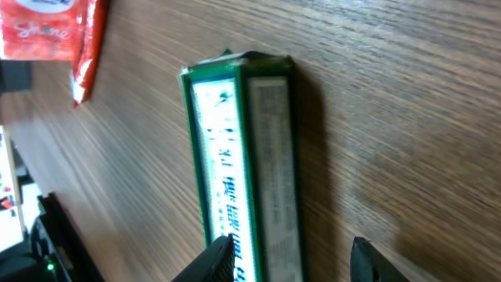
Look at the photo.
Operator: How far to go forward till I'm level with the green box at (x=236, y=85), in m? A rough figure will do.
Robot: 0.02 m
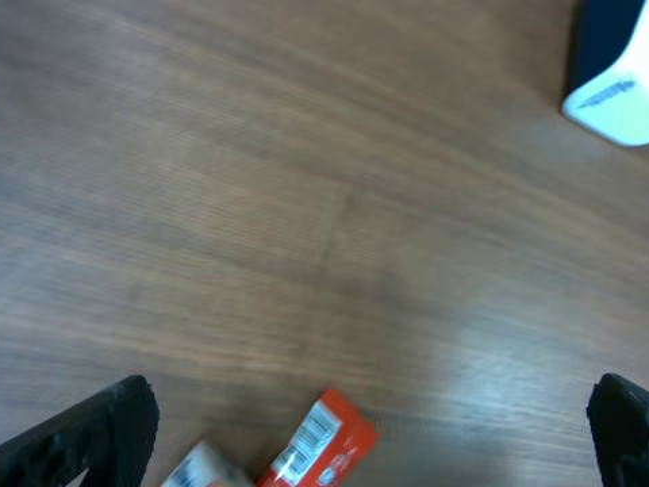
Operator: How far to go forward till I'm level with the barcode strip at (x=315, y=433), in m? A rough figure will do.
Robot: 0.07 m
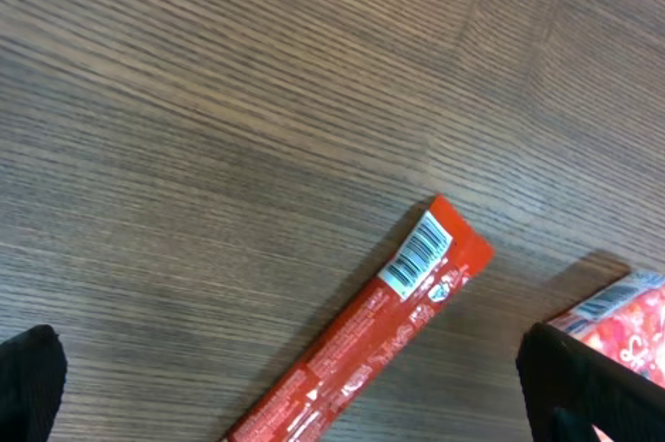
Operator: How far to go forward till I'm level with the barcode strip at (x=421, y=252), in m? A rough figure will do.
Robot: 0.08 m
